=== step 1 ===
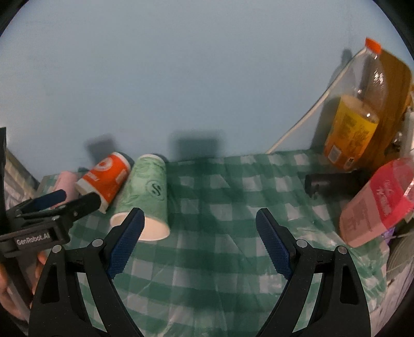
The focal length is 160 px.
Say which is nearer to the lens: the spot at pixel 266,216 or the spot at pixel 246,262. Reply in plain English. the spot at pixel 266,216
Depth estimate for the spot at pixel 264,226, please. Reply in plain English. Approximately 0.093 meters.
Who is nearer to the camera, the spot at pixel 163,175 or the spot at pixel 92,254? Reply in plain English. The spot at pixel 92,254, it seems.
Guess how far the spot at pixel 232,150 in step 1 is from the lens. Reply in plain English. I'd say 0.310 meters.
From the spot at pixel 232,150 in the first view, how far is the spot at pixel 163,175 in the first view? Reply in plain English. I get 0.142 meters.
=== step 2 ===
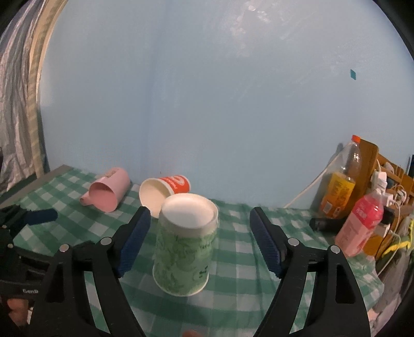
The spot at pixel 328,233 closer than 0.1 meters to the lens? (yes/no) No.
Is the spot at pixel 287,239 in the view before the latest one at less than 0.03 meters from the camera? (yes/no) No.
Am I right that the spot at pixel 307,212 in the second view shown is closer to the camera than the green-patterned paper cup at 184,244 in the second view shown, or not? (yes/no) No.
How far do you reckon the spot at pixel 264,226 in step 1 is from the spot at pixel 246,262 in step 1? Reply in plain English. My estimate is 0.135 meters.
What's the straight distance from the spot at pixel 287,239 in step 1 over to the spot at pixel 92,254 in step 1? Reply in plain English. It's about 0.101 meters.
